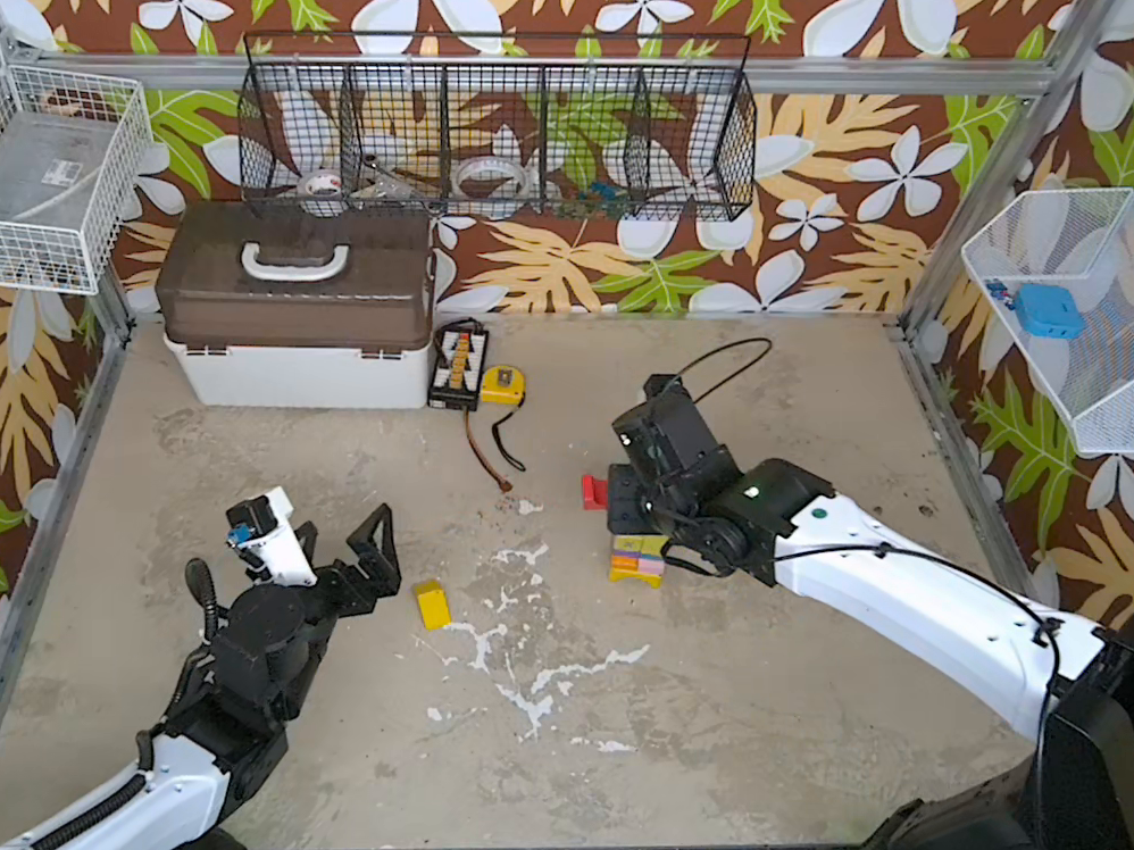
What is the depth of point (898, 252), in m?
1.182
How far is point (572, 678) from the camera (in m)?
0.894
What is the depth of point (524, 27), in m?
0.923
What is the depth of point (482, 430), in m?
1.104
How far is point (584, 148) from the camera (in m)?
1.015
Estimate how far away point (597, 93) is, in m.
0.948
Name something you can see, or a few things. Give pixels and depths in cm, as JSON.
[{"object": "yellow wooden block", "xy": [433, 599], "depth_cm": 93.2}, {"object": "yellow tape measure", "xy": [502, 383], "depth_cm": 112.9}, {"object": "black charging board yellow connectors", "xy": [458, 360], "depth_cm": 116.3}, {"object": "blue object in basket", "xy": [1045, 309], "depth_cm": 87.1}, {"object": "aluminium corner frame post", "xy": [1112, 9], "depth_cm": 87.5}, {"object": "brown lid white toolbox", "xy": [278, 307], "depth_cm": 97.3}]
